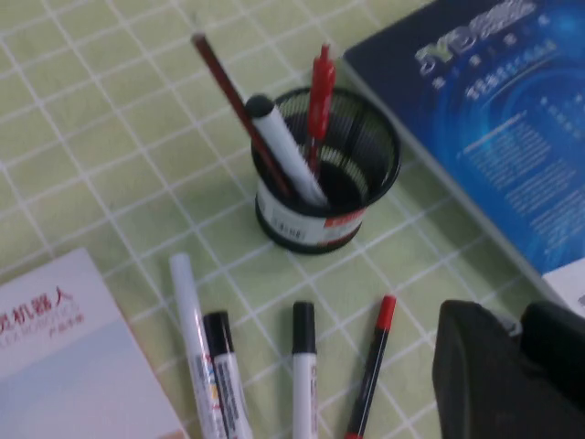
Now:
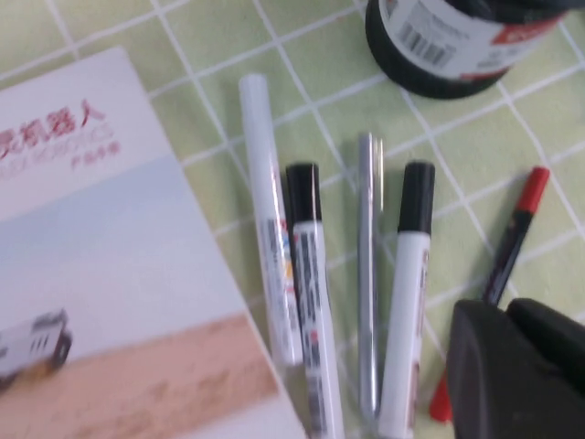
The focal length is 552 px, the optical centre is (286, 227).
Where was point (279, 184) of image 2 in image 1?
[203, 328]
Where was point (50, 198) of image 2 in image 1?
[34, 360]
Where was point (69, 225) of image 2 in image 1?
[48, 379]
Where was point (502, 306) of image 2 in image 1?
[375, 401]
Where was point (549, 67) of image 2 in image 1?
[387, 224]
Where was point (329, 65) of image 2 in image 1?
[233, 239]
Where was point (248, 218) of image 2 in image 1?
[182, 356]
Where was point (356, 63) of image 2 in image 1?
[252, 236]
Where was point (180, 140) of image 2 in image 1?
[129, 305]
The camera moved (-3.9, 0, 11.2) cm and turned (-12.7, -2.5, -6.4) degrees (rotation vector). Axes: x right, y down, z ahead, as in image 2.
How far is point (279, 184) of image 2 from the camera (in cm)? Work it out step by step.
Match in image 1: (203, 328)
Lens distortion: small
Without the rotation = (203, 328) rotated by (12.7, 2.5, 6.4) degrees = (225, 196)
Parallax in x = 225 − 279 = -54 px
Pixels from centre = 225 − 286 = -61 px
Depth = (focal length × move right − pixels from centre × move ahead) / parallax = (552 × (-3.9) − (-61) × 11.2) / (-54) = (-2152.8 − (-683.2)) / (-54) = -1469.6 / (-54) = 27.2 cm
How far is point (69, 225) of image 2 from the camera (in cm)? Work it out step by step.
Match in image 1: (48, 379)
Lens distortion: small
Without the rotation = (48, 379) rotated by (12.7, 2.5, 6.4) degrees = (75, 227)
Parallax in x = 75 − 69 = 6 px, too small to triangulate
Depth by eye ≈ 25.1 cm
